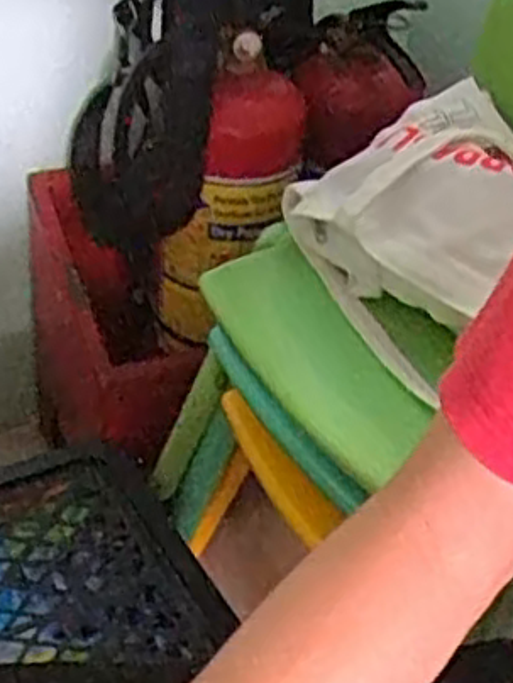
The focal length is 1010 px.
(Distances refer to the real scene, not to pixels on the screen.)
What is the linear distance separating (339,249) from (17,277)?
0.504m

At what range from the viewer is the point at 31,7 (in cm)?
104.4

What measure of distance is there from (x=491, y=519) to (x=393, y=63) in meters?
0.684

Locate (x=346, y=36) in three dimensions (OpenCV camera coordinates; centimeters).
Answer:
(8.3, -28.1, 92.3)

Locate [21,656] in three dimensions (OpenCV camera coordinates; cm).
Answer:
(-17.2, 23.0, 74.9)

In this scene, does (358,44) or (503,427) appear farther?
(358,44)

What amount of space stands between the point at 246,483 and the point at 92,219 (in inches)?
12.22

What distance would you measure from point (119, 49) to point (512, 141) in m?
0.377

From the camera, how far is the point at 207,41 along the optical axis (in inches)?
36.76

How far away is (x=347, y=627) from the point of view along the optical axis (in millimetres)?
361

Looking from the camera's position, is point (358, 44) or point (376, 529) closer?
point (376, 529)

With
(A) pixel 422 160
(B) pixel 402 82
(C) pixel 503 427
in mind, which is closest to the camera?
(C) pixel 503 427

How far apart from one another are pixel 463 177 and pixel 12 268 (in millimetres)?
591

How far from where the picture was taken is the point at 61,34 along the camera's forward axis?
3.707 ft

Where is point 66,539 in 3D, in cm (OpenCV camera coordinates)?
(-15.7, 16.4, 84.3)

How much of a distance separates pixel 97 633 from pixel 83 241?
16.68 inches

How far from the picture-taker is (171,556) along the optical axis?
33.32 inches

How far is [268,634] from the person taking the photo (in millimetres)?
371

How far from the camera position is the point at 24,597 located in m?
0.791

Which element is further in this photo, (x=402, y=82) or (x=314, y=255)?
(x=402, y=82)

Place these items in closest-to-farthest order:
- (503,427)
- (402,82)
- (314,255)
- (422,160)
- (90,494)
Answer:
(503,427) → (422,160) → (314,255) → (90,494) → (402,82)

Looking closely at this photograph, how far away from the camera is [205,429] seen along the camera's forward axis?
2.985ft

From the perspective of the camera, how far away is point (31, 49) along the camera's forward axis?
3.669 ft
